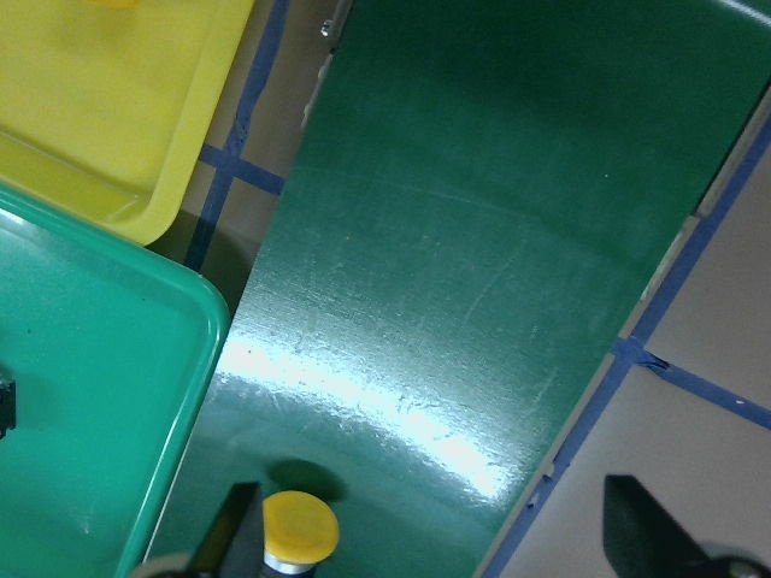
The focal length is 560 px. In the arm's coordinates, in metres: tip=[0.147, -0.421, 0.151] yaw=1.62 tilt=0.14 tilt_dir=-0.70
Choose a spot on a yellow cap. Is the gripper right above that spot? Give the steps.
Yellow cap: at (301, 524)
Spot straight below the gripper: (433, 382)
Gap right in the picture ≈ -0.058 m
Gap up in the picture ≈ -0.061 m
Picture right, in the arm's axes = (cos(yaw), sin(yaw)) = (cos(1.62), sin(1.62)) = (-0.049, 0.999)
Picture up, in the arm's axes = (-sin(yaw), cos(yaw)) = (-0.999, -0.049)
Move = gap right * picture right + gap up * picture up = -0.058 * (-0.049, 0.999) + (-0.061) * (-0.999, -0.049) = (0.064, -0.055) m
New position = tip + move = (0.147, -0.421) + (0.064, -0.055) = (0.211, -0.476) m
Length of the move = sqrt(0.064^2 + (-0.055)^2) = 0.084 m
Lined up (within 0.02 m)? 0.084 >= 0.02, so no
